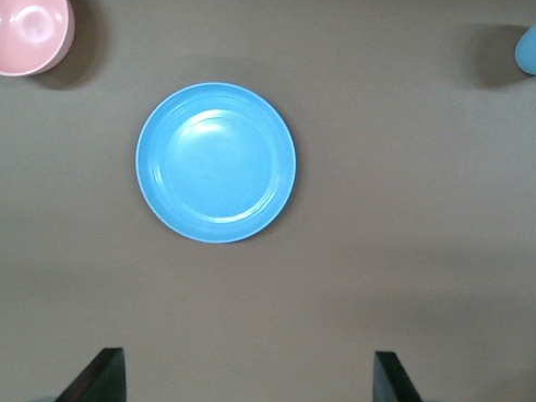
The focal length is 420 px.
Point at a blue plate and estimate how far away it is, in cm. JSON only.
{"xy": [216, 161], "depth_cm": 54.2}
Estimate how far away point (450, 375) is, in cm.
58.3
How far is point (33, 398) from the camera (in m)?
0.60
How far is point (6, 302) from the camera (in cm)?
58.0
